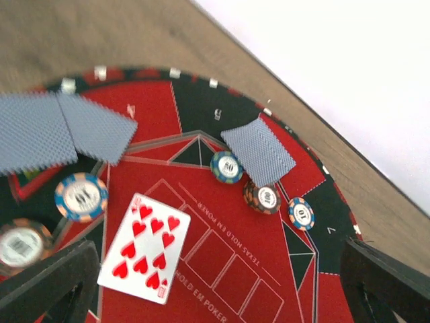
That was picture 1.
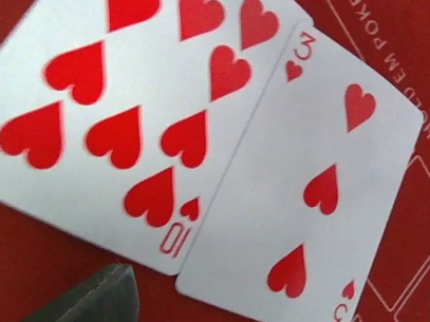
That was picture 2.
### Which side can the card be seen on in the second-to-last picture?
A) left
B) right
A

